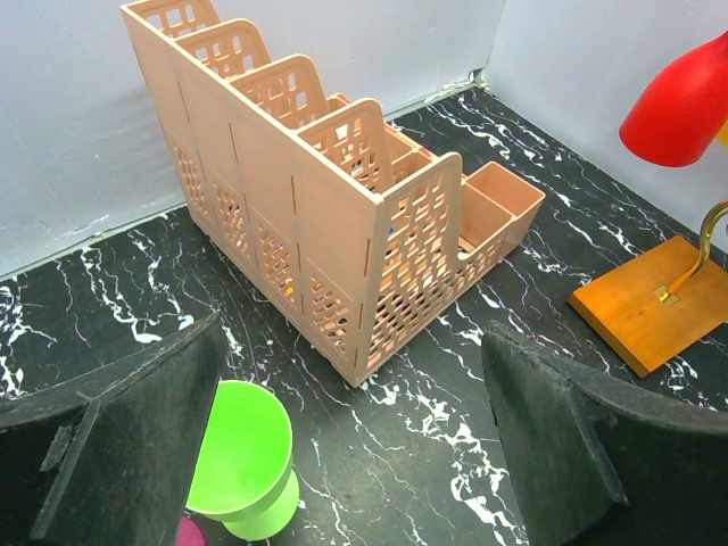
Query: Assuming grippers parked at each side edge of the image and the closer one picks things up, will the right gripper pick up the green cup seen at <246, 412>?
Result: no
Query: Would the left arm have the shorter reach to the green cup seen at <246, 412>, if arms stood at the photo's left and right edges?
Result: yes
